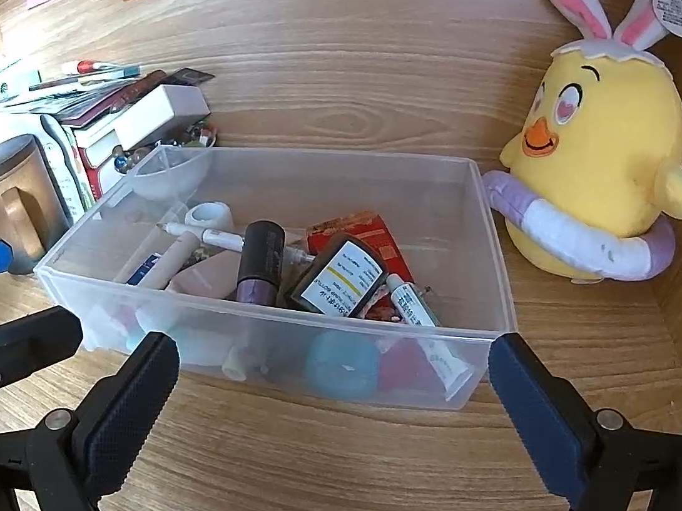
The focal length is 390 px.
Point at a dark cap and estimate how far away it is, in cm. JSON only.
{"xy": [263, 236], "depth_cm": 23.6}
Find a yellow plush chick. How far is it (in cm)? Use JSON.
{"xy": [600, 142], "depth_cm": 18.5}
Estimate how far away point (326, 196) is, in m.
0.30
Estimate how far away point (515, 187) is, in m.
0.23
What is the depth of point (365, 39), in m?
0.32
